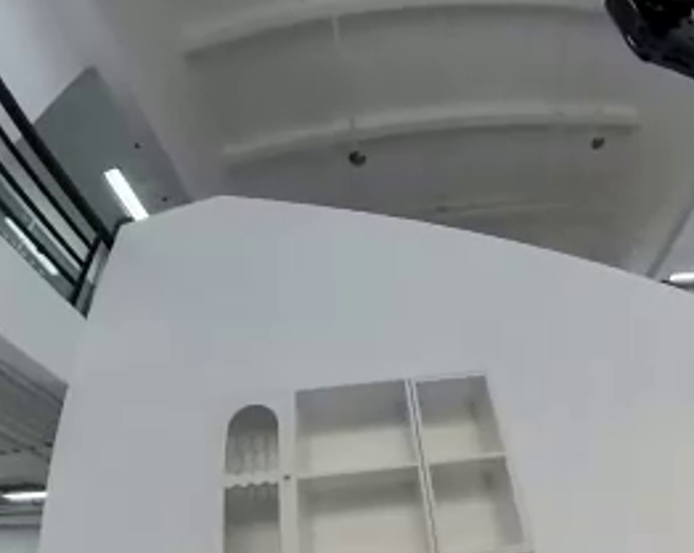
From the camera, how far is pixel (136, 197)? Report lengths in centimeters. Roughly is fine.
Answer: Approximately 475 centimeters
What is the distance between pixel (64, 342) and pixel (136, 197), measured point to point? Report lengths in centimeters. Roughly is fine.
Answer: Approximately 313 centimeters
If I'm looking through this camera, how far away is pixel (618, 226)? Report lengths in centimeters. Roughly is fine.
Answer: Approximately 578 centimeters
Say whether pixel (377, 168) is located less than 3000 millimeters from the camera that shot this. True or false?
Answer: False
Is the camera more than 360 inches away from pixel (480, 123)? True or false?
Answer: False
